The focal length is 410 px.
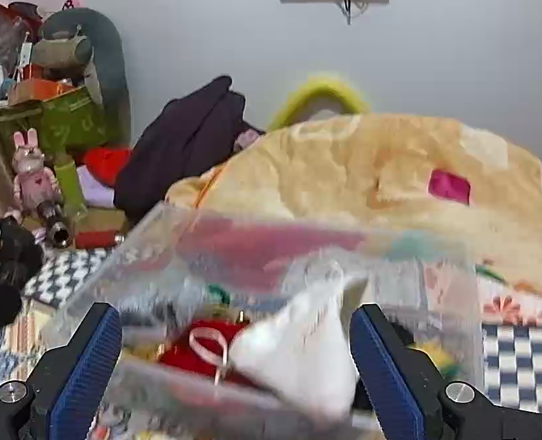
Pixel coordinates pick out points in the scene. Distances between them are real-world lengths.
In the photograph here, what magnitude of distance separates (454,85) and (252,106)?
2.739 feet

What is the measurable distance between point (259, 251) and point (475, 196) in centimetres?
53.2

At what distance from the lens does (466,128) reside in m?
0.792

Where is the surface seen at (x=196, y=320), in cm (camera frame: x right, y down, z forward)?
(-5.0, 6.9, 26.7)

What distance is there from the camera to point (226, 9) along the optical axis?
147.1 centimetres

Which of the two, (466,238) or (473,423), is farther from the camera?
(466,238)

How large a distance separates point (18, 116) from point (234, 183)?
1193 millimetres

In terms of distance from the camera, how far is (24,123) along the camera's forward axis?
1.430 meters

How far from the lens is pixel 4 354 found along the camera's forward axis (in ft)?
0.975

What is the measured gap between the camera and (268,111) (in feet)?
5.447

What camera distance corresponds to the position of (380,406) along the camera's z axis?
9.0 cm

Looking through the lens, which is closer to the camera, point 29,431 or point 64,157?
point 29,431

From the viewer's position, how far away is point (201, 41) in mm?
1572

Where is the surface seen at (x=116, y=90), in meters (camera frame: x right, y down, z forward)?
(-0.677, -0.578, 1.647)

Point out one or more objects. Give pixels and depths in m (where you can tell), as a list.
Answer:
- clear plastic bin (462, 302)
- white drawstring pouch (304, 361): 0.183 m
- red pouch (190, 360): 0.236 m

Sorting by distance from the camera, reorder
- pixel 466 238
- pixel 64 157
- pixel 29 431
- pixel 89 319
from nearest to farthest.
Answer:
pixel 29 431
pixel 89 319
pixel 466 238
pixel 64 157

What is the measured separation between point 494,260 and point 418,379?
0.551 metres

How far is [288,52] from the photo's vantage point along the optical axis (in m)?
1.507
